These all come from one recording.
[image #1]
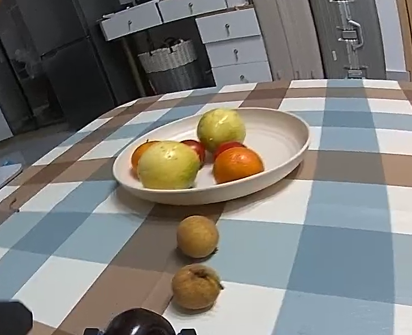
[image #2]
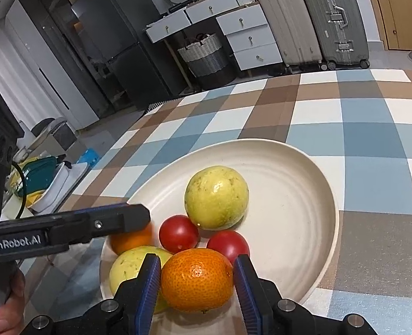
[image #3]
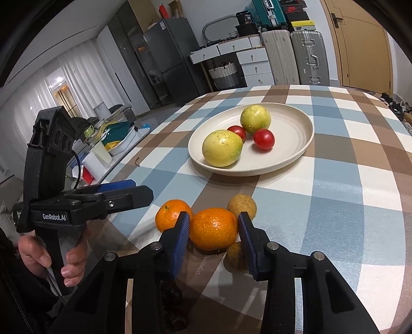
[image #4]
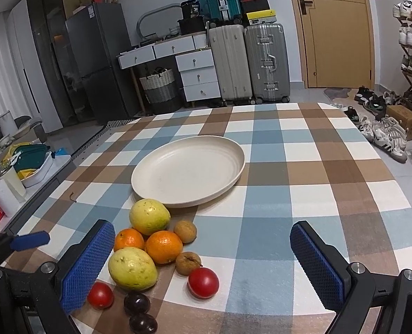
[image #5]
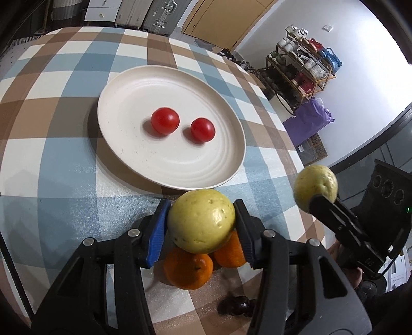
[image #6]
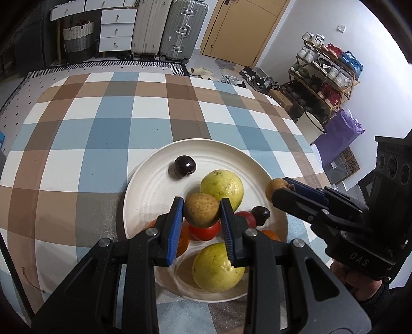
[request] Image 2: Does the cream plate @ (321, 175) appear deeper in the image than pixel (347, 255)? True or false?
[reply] True
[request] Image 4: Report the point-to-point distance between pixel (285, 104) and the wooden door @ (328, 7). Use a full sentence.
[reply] Between pixel (285, 104) and the wooden door @ (328, 7), the distance is 200 cm.
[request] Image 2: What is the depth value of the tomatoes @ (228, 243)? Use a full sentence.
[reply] Relative to the camera, the tomatoes @ (228, 243) sits at a depth of 14 cm.
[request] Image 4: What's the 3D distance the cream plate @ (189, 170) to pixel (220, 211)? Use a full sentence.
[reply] The straight-line distance between the cream plate @ (189, 170) and pixel (220, 211) is 12 cm.
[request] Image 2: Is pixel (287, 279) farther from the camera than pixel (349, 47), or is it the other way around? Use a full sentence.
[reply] As for pixel (287, 279) and pixel (349, 47), the farther away is pixel (349, 47).
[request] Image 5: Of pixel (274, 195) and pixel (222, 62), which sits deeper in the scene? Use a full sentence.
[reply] Of pixel (274, 195) and pixel (222, 62), the more distant from the viewpoint is pixel (222, 62).
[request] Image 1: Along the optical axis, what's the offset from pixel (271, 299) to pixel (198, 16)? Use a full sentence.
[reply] The difference in camera distance, pixel (198, 16) minus pixel (271, 299), is 171 cm.
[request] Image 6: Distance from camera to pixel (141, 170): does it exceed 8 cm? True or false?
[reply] True
